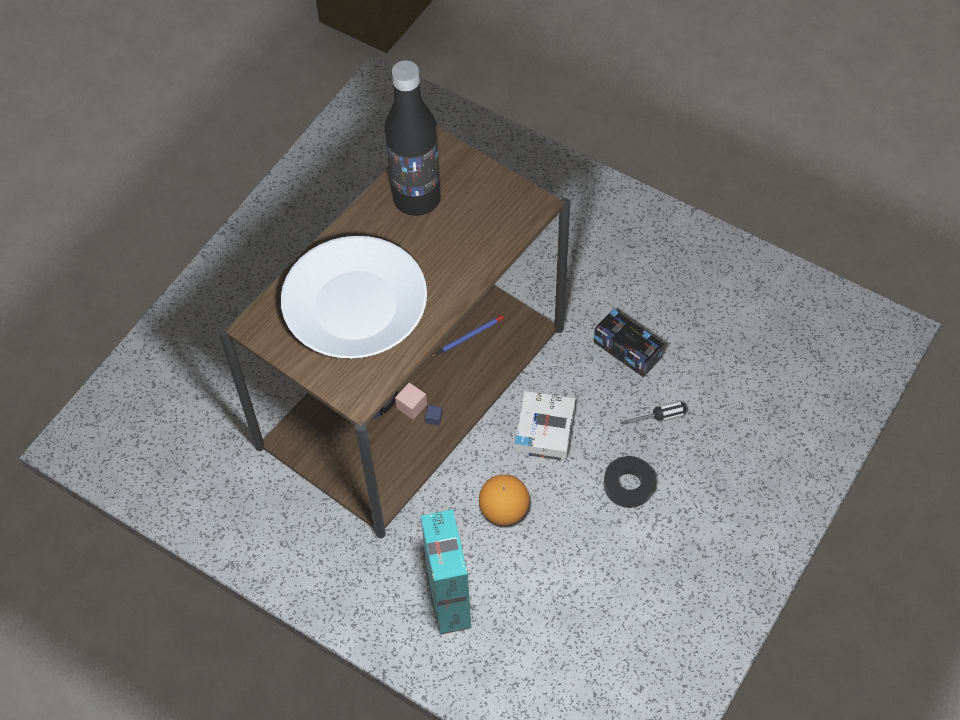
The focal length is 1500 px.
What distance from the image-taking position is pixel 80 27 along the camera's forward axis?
3676 mm

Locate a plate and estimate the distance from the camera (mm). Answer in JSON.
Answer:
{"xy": [353, 297], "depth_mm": 1791}

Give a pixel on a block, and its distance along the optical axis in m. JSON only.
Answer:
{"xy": [433, 415], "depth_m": 2.016}

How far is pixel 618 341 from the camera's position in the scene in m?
2.057

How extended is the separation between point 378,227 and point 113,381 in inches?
19.38

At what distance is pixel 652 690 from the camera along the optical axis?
1845 mm

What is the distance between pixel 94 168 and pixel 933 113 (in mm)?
1944

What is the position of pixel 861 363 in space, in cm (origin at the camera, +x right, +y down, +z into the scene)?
(52.8, 0.5, 207.8)

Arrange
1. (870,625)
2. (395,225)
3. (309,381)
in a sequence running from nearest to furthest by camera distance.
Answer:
(309,381) < (395,225) < (870,625)

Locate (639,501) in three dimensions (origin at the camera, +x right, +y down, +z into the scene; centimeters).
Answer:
(20.8, 18.5, 196.1)

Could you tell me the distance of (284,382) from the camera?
6.827 feet

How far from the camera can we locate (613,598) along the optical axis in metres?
1.908

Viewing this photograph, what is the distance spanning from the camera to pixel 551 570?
6.330 feet

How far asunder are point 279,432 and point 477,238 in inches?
16.24

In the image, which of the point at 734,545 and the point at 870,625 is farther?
the point at 870,625

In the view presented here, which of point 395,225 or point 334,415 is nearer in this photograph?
point 395,225

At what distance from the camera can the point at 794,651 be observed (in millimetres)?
2825

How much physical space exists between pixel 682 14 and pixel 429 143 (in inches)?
81.57

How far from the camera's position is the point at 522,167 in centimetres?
226.5
